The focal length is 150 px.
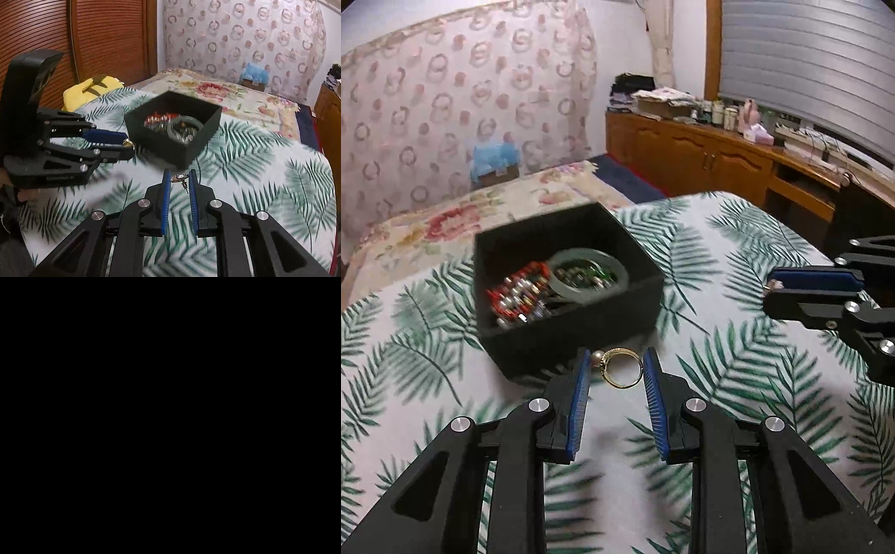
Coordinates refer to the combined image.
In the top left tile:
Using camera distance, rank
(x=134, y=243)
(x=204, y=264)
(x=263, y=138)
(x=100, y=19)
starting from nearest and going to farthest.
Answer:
(x=134, y=243)
(x=204, y=264)
(x=263, y=138)
(x=100, y=19)

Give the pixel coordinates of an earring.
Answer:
[181,178]

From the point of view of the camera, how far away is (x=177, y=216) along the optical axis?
0.173 metres

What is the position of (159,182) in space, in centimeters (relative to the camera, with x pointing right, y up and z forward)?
(-1.6, -6.4, 21.3)

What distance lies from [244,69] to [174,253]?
2.135m

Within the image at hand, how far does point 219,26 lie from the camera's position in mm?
1511

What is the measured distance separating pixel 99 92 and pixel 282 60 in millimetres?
2023

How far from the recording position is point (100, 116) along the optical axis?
361mm

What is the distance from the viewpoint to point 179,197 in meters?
0.194

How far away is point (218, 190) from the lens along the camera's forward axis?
198 millimetres

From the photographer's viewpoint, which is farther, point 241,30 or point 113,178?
point 241,30

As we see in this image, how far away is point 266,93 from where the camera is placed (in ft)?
3.656

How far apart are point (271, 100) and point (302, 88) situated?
3.207ft

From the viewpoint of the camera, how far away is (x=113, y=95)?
455mm

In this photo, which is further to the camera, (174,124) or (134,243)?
(174,124)

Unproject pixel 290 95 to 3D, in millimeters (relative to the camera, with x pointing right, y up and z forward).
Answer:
(1583, 566, 1486)

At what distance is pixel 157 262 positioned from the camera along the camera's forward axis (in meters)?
0.127

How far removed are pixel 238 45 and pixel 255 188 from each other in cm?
201.3
